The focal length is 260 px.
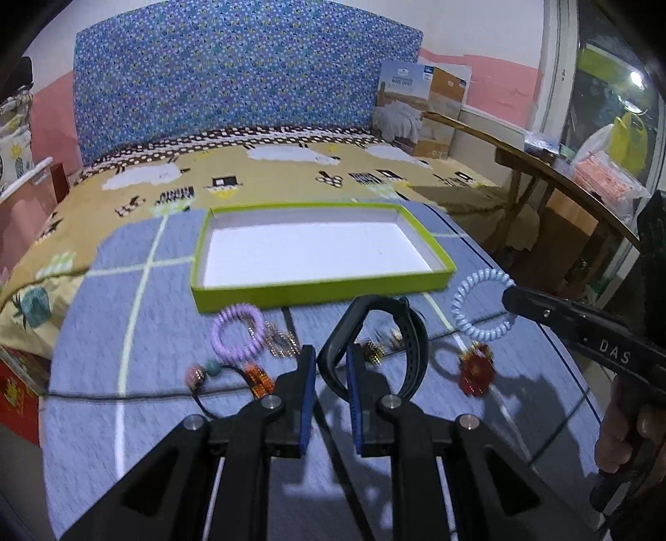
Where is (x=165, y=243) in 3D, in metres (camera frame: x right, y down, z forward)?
(-0.218, -0.056, 0.286)

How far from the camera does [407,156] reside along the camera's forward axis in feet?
3.580

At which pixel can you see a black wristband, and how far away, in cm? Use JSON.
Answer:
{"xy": [410, 333], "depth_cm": 13.6}

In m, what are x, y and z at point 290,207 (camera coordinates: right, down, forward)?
(-0.052, -0.106, 0.330)

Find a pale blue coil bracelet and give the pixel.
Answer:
[462,299]

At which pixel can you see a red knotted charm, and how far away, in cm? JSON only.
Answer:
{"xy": [258, 376], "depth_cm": 17.3}

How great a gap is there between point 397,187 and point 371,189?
0.102m

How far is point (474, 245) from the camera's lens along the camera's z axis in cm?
38.4

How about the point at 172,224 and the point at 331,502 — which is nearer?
the point at 331,502

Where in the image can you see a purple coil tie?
(237, 333)

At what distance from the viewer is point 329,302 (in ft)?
0.819

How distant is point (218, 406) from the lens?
0.521ft

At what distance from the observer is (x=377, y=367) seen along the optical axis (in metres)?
0.202

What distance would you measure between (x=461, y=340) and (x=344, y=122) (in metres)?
1.456

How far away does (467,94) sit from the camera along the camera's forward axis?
3.330 ft

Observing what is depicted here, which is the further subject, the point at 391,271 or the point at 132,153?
the point at 132,153

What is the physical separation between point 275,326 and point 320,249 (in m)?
0.125

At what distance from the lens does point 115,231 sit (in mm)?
291

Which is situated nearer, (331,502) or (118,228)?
(331,502)

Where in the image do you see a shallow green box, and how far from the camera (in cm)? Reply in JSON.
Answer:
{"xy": [316, 287], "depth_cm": 23.0}

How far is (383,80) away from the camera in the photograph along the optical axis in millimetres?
1081

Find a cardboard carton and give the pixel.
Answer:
(421, 108)

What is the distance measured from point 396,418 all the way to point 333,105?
5.025 feet
